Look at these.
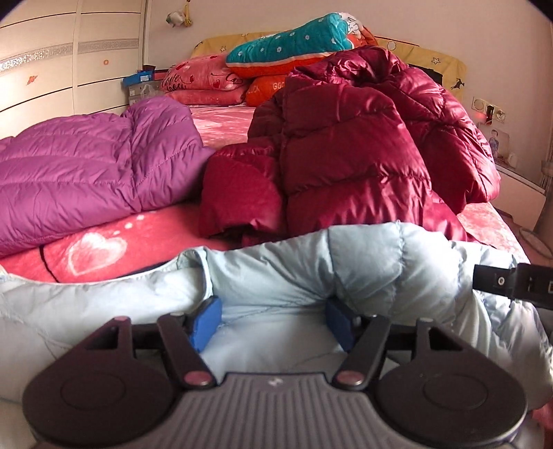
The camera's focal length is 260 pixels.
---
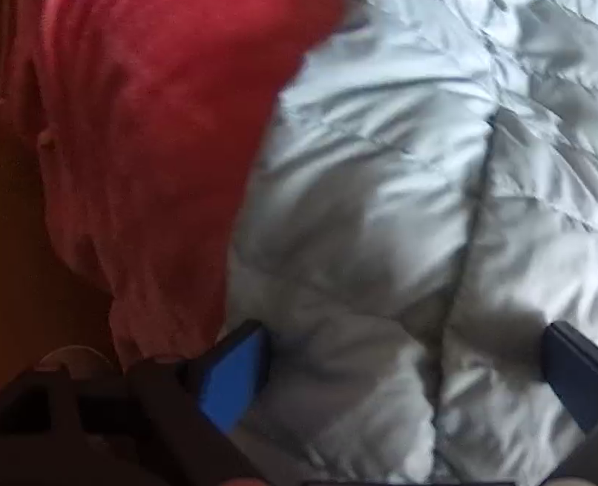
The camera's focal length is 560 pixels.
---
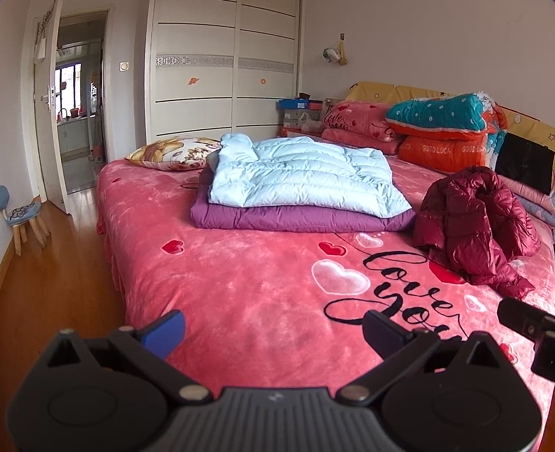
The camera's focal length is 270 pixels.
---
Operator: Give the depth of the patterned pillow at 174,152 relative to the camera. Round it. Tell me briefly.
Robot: Roughly 33 in from the viewpoint.
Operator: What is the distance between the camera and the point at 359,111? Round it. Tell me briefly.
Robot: Its depth is about 65 in.
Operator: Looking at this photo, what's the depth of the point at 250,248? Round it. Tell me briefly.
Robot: Estimated at 18 in.
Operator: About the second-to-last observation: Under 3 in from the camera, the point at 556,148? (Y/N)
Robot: N
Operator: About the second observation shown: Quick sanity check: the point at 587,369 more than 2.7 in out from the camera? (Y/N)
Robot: Y
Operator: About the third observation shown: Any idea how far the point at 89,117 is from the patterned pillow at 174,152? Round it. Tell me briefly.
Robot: Roughly 106 in in a straight line.
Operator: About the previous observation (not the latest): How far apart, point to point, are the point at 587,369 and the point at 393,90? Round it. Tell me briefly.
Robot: It comes to 4 in.
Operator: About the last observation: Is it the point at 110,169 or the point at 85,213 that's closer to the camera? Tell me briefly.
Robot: The point at 110,169, by the look of it.
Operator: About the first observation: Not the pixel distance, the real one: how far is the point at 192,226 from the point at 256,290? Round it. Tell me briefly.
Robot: Looks like 4 in.
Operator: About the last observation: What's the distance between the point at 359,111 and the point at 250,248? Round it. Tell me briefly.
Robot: Just about 62 in.
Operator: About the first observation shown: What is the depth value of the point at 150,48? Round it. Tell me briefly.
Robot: Close to 68 in.
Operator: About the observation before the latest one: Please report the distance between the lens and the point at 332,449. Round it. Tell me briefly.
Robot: It's 5 in away.
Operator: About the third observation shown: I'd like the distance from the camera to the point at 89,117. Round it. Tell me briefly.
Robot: Somewhere near 97 in.
